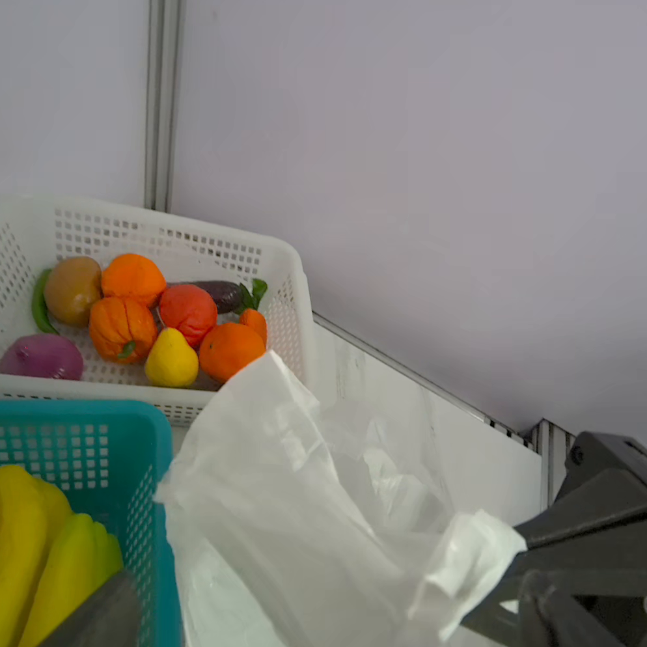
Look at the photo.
By my estimate, the teal basket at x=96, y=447 is 0.388m from the camera.
The distance from the fingertips to the round purple toy vegetable is 0.435m.
To reach the teal basket, the hand has to go left.
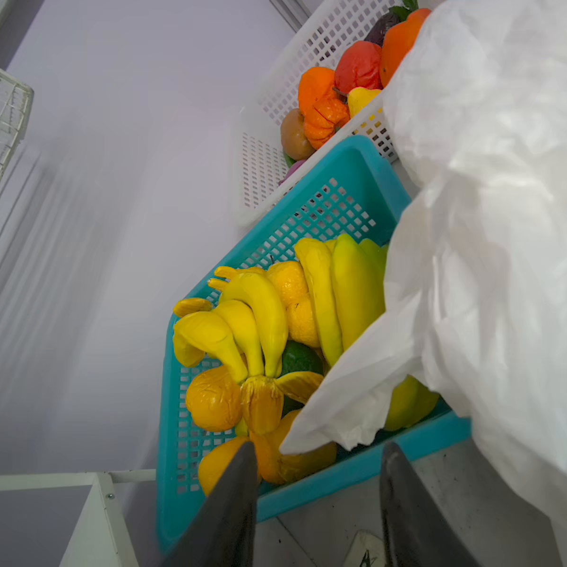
By my estimate, the teal basket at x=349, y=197 is 0.347m from the camera.
To reach the teal basket, the hand has to go right.
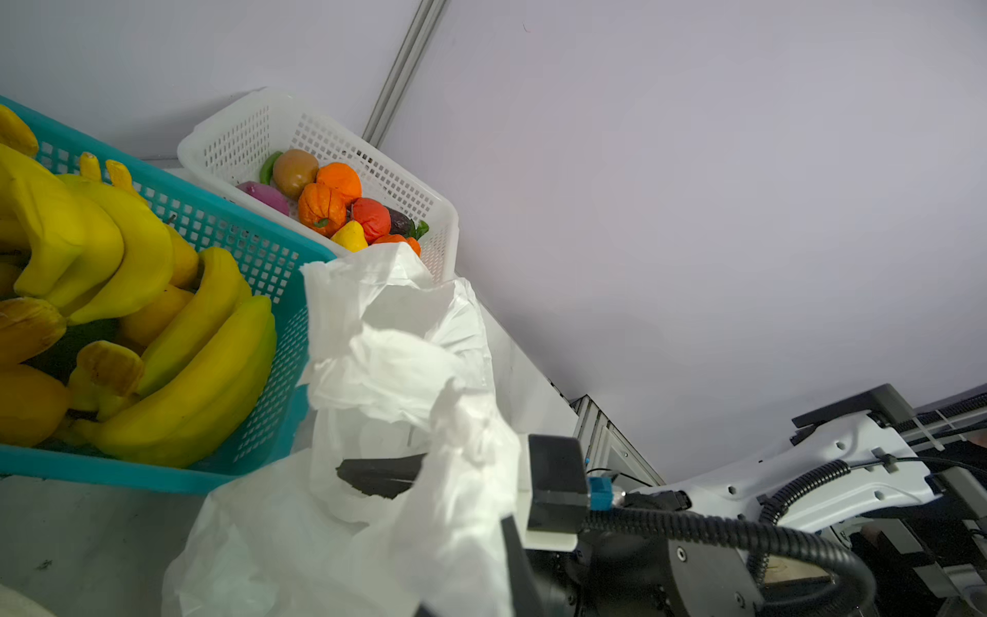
By my estimate, the teal basket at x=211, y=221 is 0.374m from the camera.
To reach the teal basket, the hand has to go left.
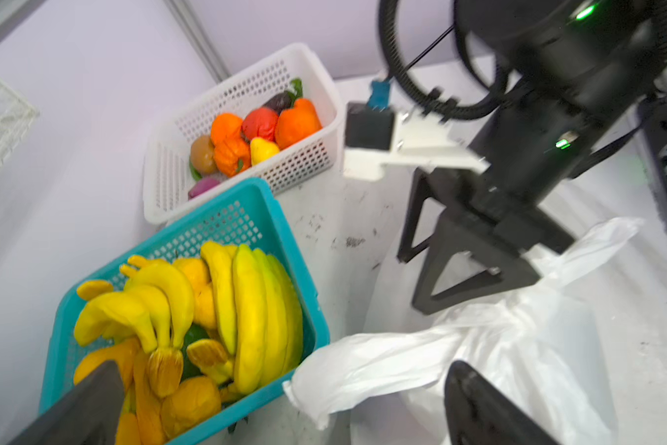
By my estimate, the plastic bag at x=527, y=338 is 0.202m from the camera.
To reach the teal basket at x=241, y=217, the hand has to go left.
